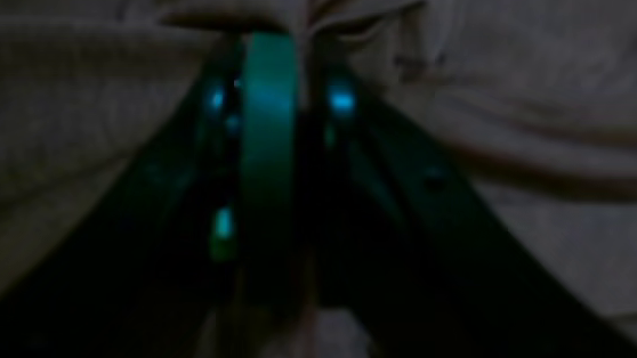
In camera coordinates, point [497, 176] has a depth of 16.5 cm.
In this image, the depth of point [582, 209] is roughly 16.6 cm.
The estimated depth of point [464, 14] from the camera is 15.7 cm.
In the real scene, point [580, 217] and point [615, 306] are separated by 2.7 cm, point to point.
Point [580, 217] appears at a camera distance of 16.7 cm.
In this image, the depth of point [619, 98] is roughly 16.0 cm.
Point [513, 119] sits 16.4 cm from the camera.
